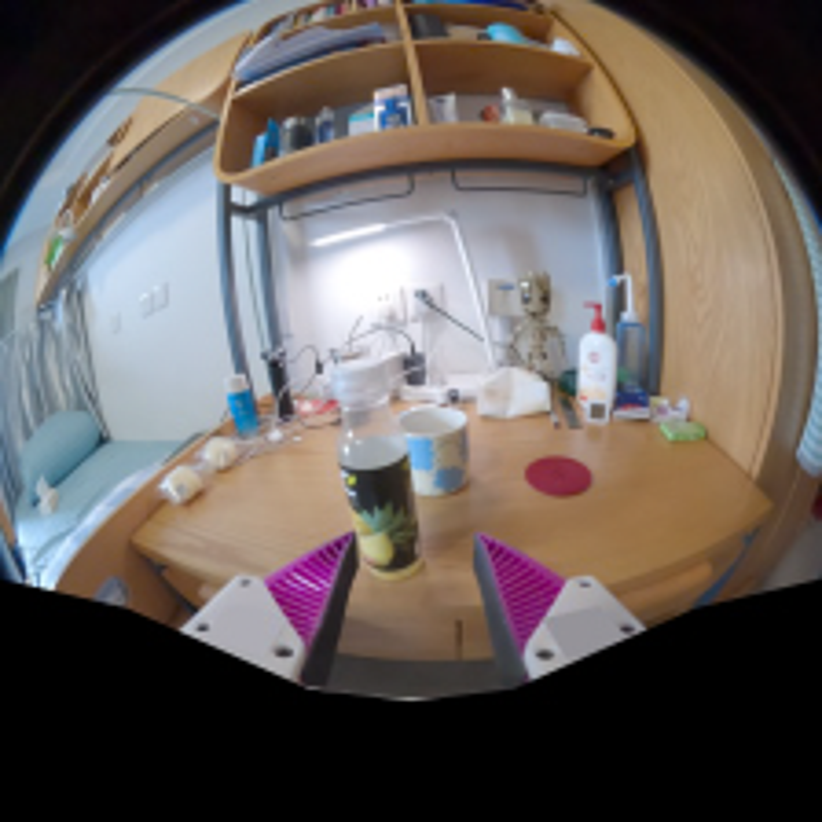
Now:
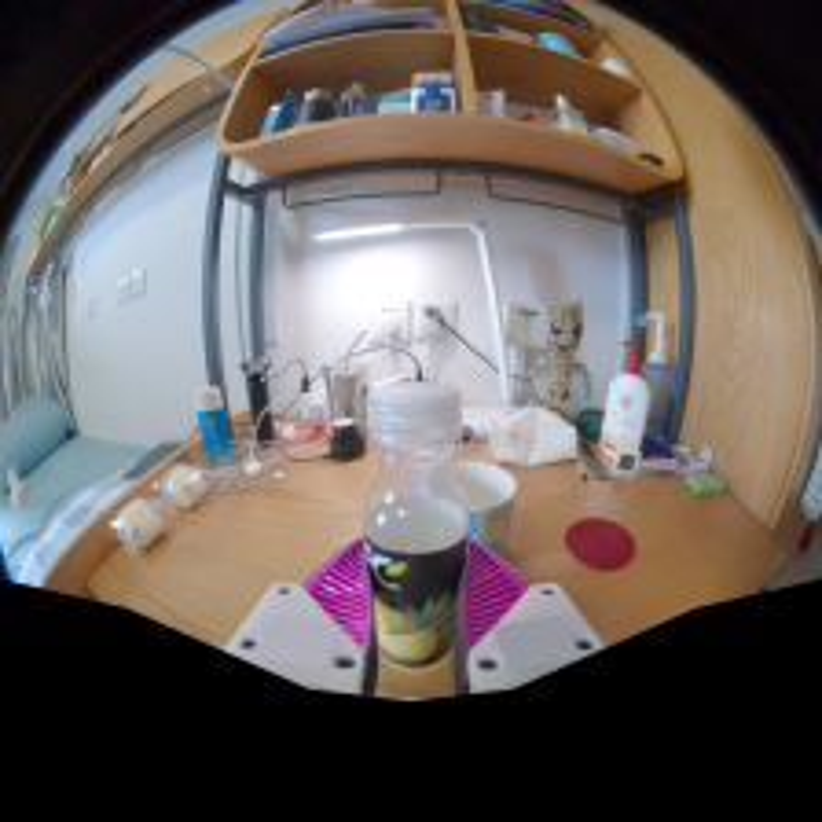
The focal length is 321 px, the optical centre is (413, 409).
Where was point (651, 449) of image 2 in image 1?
[626, 400]
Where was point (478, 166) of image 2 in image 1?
[443, 165]
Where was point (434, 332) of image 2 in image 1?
[424, 312]
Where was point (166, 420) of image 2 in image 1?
[198, 414]
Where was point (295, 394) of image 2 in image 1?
[310, 376]
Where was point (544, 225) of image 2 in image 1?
[516, 206]
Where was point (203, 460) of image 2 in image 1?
[235, 434]
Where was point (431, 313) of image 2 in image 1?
[419, 296]
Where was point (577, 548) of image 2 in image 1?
[535, 479]
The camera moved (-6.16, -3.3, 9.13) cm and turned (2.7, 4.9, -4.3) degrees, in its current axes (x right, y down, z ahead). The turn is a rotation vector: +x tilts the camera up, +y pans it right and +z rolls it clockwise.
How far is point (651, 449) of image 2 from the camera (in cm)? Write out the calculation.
Match in image 1: (626, 400)
Lens distortion: too large to triangulate
Depth by eye ≈ 42.7 cm
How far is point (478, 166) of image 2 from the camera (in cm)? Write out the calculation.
Match in image 1: (443, 165)
Lens distortion: too large to triangulate
Depth by eye ≈ 42.2 cm
